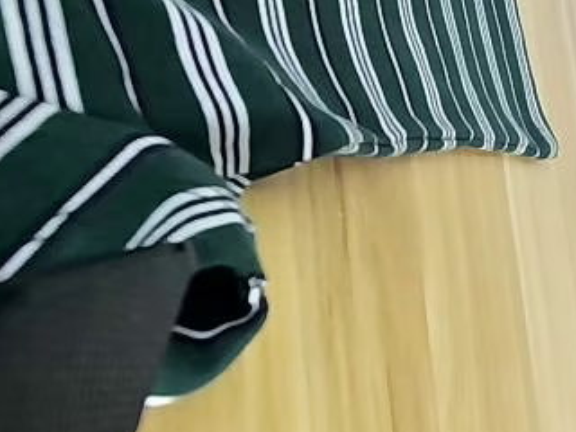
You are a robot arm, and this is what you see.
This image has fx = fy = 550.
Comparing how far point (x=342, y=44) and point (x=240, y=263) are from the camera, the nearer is point (x=240, y=263).
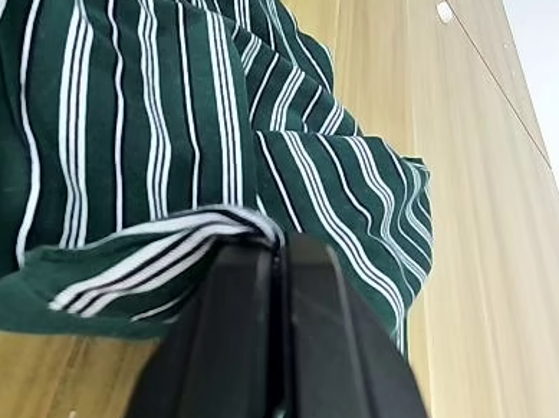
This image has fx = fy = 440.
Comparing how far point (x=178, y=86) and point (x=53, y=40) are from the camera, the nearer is point (x=53, y=40).
